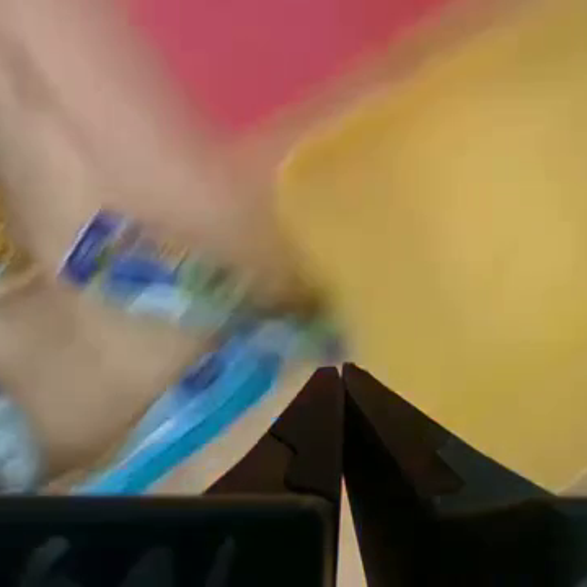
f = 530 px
[request] Where do I need to move, side to side and up and down, to be pointing at the blue bar located at (189, 400)? Report lengths in cm. No need to be exact. Use signs: + is left and up.
[reply] [+5, -7]
[request] How far should I advance the hand so its fingertips are level with the blue-and-orange bar located at (141, 268)? Report lengths in cm. No need to be exact.
[reply] 14
[request] If you want to line up with the blue-and-orange bar located at (141, 268), is it a left or a right move?
[reply] left
[request] How far does the TCP still need to travel forward to reach the level of the blue bar located at (189, 400)? Report lengths in cm. No need to be exact.
[reply] 11
